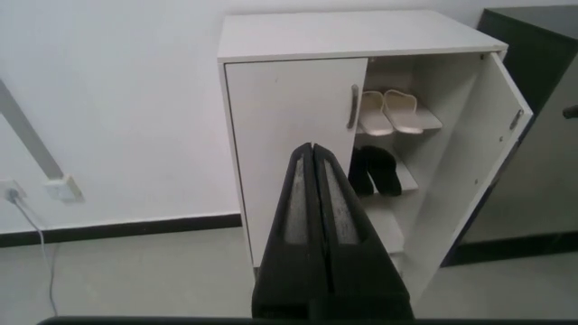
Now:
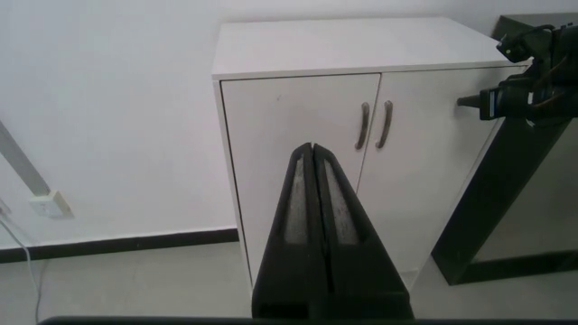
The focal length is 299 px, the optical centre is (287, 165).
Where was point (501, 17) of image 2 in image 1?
[485, 10]
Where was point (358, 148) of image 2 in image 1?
[349, 128]
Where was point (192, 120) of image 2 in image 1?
[197, 108]
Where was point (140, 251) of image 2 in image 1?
[147, 235]
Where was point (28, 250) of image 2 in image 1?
[42, 233]
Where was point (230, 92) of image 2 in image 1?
[234, 75]
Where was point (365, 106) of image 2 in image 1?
[354, 88]
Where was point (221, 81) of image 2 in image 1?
[225, 64]
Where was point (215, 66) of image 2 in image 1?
[220, 50]
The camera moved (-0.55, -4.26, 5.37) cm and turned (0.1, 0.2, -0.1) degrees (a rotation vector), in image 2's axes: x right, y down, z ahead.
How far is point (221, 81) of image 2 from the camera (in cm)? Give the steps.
Match in image 1: (225, 64)
Lens distortion: small
Without the rotation = (225, 64) rotated by (-0.1, -0.2, 0.1) degrees = (224, 64)
Shift in y = 64 - 81 = -17 px
Pixels from centre = 64 - 165 = -101 px
Depth = (focal length × move down - pixels from centre × move ahead) / shift = (299 × (-4.26) - (-101) × 5.37) / (-17) = (-1273.74 - (-542.37)) / (-17) = -731.37 / (-17) = 43.0 cm
